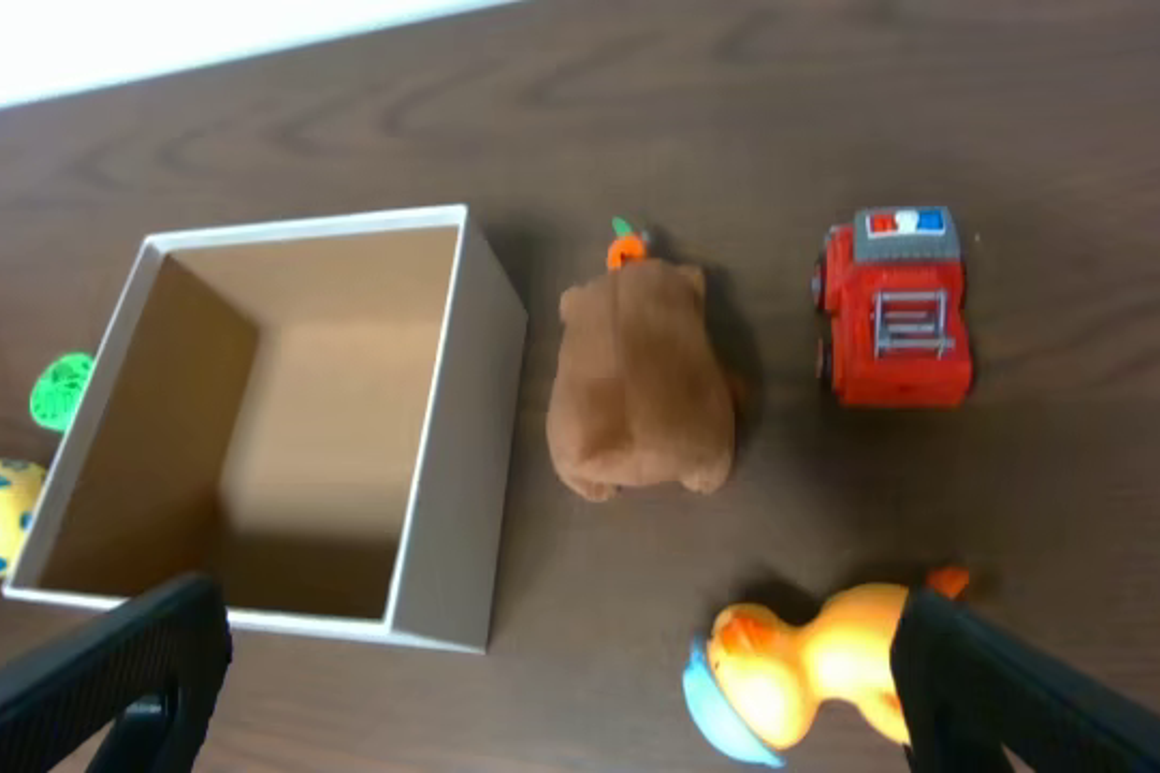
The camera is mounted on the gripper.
If this photo were flipped vertically, top to bottom, would the plush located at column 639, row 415 be on the left or right side of the red toy car?
left
Viewing this photo the right way up, on which side of the plush does the red toy car appear: left or right?
right
Pushing a blind up over this picture from the bottom, which disappears first: the plush or the red toy car?
the plush
